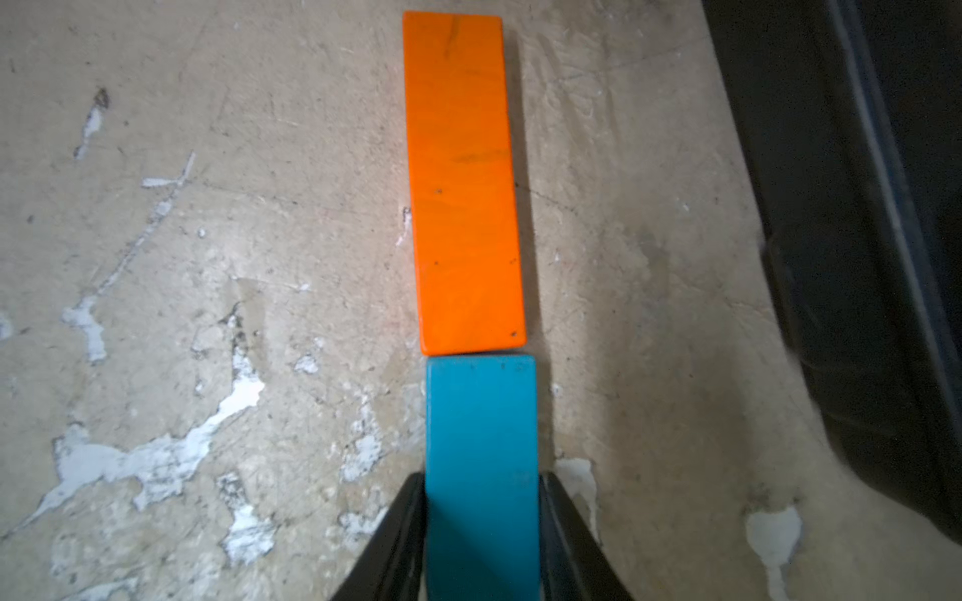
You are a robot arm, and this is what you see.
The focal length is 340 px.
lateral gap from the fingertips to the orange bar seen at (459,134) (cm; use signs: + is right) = -0.6
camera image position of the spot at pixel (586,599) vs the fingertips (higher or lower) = lower
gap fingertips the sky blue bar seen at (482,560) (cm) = 1.4
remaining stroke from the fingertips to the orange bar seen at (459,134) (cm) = 3.9
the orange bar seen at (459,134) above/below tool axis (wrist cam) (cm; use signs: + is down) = -8.4
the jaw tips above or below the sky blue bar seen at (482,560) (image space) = above
